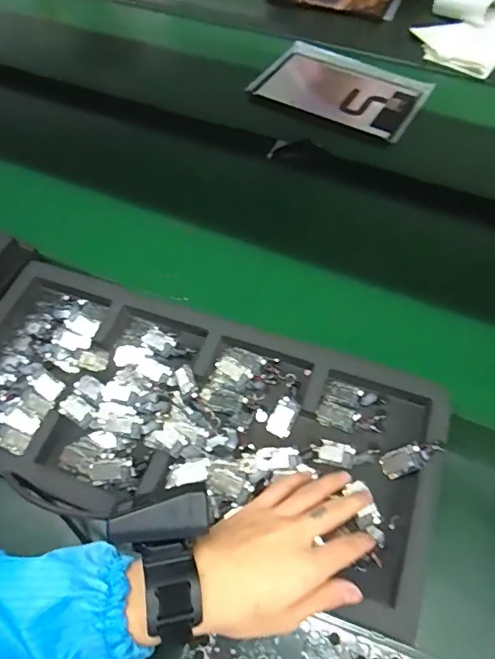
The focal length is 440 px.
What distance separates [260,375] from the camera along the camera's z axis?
462 millimetres

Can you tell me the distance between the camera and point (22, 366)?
47.7 cm

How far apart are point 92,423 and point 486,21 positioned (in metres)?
0.990

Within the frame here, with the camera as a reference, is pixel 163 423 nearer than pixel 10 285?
Yes

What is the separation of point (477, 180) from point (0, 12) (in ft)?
3.565

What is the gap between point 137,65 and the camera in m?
1.110

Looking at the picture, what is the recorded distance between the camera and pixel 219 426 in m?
0.438

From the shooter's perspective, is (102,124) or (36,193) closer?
(36,193)

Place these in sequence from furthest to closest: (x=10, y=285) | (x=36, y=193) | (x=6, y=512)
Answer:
(x=36, y=193), (x=10, y=285), (x=6, y=512)

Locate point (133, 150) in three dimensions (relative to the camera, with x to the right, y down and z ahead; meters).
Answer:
(-0.194, -0.305, 0.757)

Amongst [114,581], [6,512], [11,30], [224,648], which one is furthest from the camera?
[11,30]

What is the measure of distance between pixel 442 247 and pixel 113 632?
1.876 ft

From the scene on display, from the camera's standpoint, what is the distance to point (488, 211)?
617 millimetres

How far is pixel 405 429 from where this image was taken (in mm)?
431

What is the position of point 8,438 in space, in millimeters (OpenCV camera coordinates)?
(-233, 106, 433)

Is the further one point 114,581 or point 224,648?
point 224,648

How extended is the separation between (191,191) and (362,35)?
1.954 ft

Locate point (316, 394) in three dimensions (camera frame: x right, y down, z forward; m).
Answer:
(0.070, 0.065, 0.450)

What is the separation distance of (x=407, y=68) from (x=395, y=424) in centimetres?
68.8

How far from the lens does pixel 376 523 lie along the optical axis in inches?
15.40

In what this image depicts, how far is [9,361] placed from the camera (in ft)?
1.575

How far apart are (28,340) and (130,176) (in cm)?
39.0

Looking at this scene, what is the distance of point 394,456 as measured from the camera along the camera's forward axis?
0.412 metres
